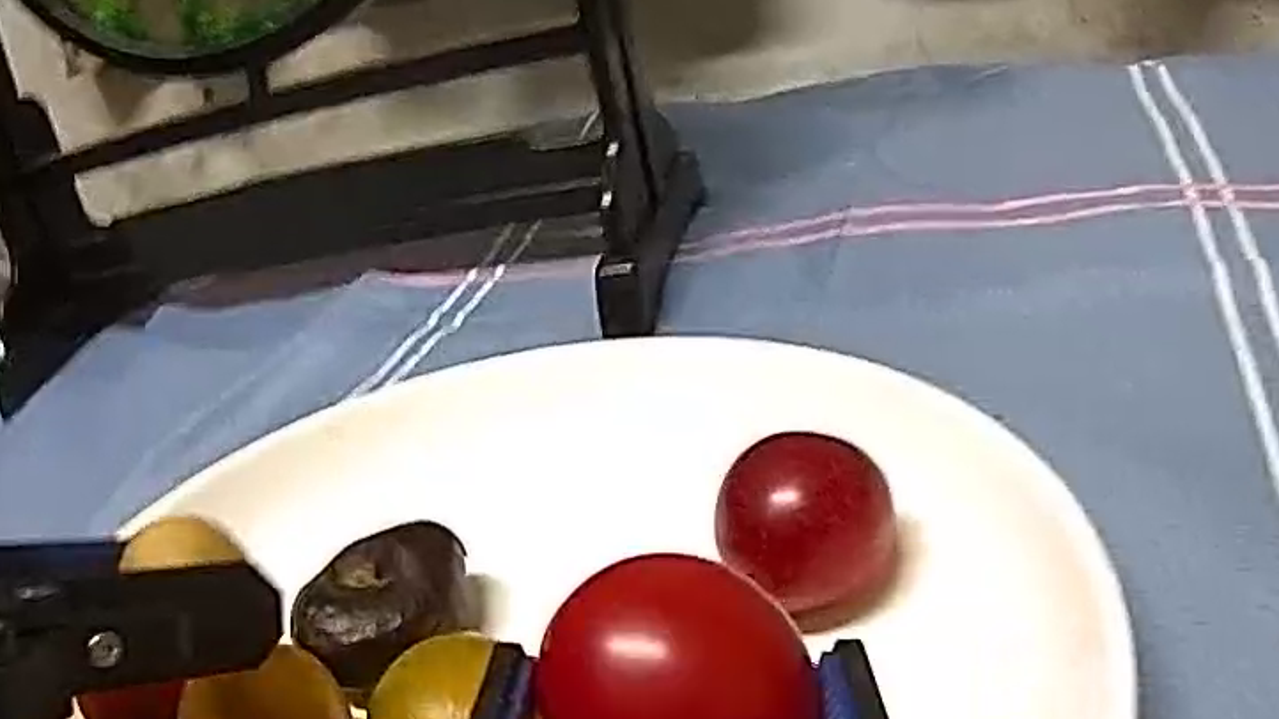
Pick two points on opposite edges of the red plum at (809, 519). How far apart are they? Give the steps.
Actual size ≈ 4.4 cm
Edges: (735, 459), (889, 585)
Apparent size = sqrt((889 - 735)^2 + (585 - 459)^2) = 199 px
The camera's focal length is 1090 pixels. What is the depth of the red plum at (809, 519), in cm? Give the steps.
Depth = focal length * actual size / apparent size = 1090 * 4.4 / 199 = 24.1 cm
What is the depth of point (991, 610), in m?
0.210
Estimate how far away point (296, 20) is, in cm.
44.4
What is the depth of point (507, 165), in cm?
46.1
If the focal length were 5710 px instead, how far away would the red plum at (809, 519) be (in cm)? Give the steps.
Depth = focal length * actual size / apparent size = 5710 * 4.4 / 199 = 126.3 cm
